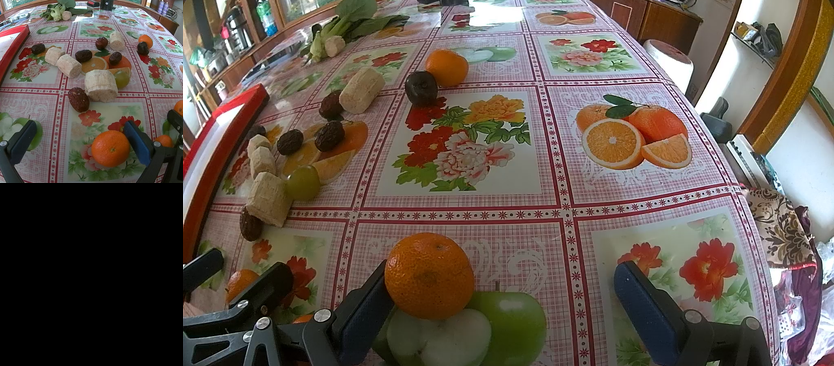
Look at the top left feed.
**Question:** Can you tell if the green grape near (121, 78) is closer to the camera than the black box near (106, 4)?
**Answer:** Yes.

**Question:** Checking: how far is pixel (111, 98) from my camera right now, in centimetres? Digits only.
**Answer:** 11.8

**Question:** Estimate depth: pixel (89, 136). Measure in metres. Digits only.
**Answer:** 0.105

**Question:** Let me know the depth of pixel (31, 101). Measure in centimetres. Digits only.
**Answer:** 11.8

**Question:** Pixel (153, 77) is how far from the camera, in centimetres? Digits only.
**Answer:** 16.1

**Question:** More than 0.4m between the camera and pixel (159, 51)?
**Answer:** No.

